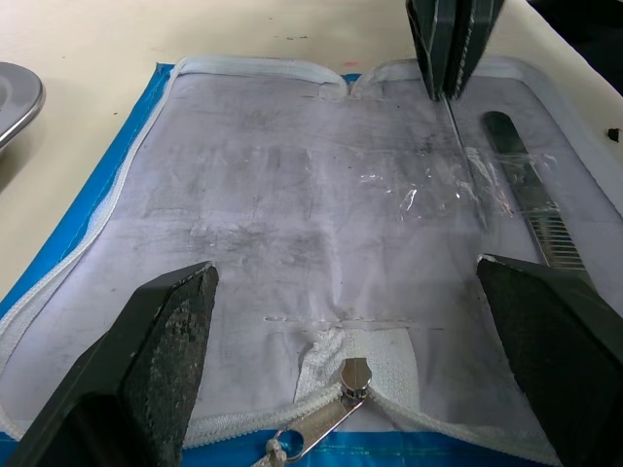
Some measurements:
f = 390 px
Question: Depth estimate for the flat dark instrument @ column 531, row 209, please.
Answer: 119 mm

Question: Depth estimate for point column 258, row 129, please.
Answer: 155 mm

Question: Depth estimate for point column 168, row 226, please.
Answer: 122 mm

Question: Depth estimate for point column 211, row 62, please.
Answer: 189 mm

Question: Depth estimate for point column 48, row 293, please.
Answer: 105 mm

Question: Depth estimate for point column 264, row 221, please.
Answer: 123 mm

